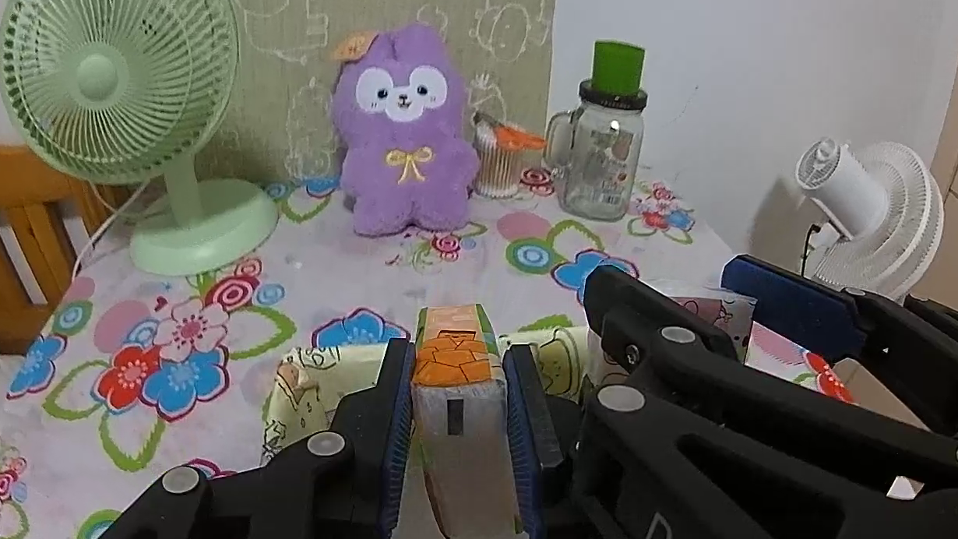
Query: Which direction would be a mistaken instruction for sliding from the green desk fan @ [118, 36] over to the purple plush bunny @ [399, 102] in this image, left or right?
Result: left
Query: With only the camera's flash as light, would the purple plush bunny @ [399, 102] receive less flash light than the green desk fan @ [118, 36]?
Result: yes
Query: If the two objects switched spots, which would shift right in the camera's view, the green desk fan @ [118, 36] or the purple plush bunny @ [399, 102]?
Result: the green desk fan
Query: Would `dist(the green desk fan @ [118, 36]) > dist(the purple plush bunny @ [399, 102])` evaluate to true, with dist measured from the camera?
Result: no
